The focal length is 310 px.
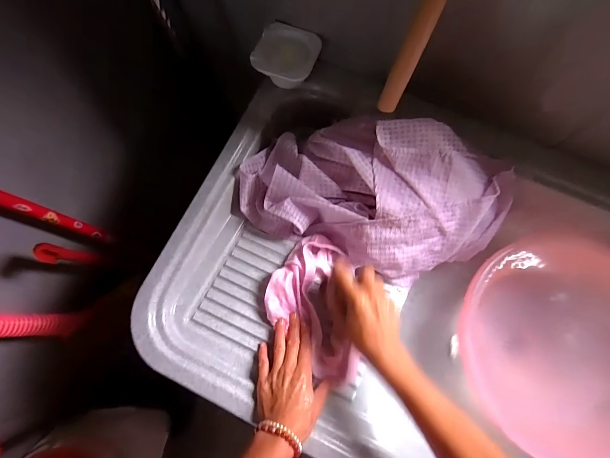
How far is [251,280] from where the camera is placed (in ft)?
1.630

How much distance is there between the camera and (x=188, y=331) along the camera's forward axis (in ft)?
1.510

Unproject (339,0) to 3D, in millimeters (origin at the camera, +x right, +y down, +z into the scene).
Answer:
(51, -338, 455)

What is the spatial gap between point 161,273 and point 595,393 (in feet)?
2.174

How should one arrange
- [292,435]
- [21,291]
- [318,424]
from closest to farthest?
[292,435] → [318,424] → [21,291]

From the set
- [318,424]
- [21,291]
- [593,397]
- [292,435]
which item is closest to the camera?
[292,435]

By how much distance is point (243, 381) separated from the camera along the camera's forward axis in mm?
419

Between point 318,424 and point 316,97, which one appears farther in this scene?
point 316,97

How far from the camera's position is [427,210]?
444 millimetres

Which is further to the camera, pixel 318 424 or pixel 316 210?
pixel 316 210

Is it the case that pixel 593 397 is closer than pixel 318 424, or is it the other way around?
pixel 318 424

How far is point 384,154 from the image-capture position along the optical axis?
44.5cm

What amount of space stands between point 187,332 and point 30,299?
401 millimetres

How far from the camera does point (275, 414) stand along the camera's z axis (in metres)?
0.371

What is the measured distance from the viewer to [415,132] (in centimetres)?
43.4

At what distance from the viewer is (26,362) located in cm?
65.1

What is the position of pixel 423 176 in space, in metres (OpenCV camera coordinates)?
(0.173, -0.077, 0.446)

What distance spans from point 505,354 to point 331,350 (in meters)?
0.323

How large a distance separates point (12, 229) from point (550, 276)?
92.9 centimetres

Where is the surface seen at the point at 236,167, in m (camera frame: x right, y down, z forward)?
(-0.110, -0.098, 0.491)

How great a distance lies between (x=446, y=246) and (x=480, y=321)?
19.8 cm

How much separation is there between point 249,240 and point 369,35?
0.375 m

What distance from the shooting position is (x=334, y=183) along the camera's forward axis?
475mm
